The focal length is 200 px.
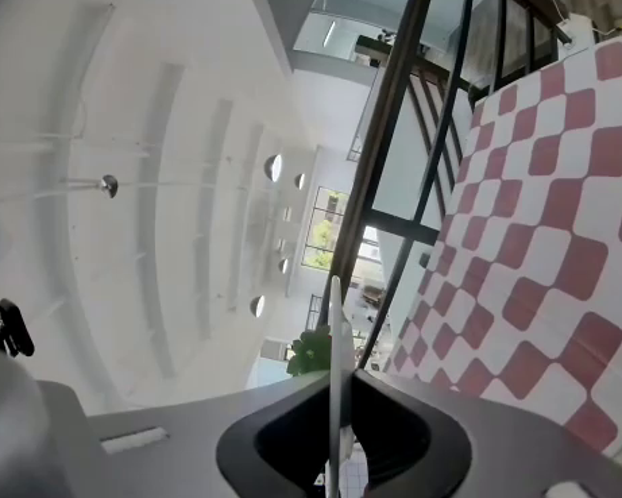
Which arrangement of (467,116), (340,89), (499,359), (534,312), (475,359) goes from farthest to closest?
(340,89) > (467,116) > (475,359) > (499,359) > (534,312)

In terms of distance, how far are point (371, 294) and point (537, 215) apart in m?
6.117

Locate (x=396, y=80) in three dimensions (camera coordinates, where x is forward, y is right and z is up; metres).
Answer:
(0.531, 0.248, 0.558)

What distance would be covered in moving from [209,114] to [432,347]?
4473 mm

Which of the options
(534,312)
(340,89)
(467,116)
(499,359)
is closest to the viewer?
(534,312)

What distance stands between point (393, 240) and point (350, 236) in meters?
1.487

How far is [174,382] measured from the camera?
126.38 inches

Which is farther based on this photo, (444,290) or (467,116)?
(467,116)

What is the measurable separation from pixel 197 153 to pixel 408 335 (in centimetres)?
416.1

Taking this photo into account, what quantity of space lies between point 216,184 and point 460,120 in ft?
13.974

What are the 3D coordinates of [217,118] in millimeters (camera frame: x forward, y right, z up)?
(3512, -1817, 2450)

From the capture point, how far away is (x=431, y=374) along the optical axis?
1.342ft

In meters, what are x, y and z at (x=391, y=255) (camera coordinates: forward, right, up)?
(1.985, 0.825, -0.063)

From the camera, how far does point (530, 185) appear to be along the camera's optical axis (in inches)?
9.56

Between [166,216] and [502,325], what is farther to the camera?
[166,216]

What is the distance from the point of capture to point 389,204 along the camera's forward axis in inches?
75.12

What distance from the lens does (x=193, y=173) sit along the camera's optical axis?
3451mm

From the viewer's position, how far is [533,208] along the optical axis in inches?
9.18

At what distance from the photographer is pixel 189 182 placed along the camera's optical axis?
3.425 meters

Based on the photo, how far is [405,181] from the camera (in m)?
1.861

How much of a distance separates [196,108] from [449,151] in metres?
3.802

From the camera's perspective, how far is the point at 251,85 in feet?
9.956

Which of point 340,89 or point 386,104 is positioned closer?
point 386,104
